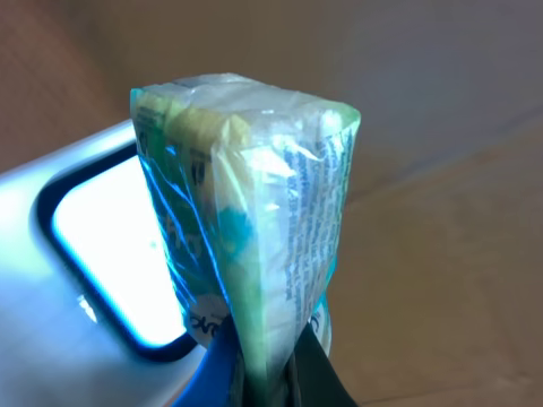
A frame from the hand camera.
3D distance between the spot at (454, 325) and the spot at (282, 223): 202 millimeters
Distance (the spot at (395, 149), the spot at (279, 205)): 146 millimeters
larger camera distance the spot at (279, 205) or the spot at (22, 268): The spot at (22, 268)
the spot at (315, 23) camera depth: 189 millimeters
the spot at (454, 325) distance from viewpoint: 223 millimeters
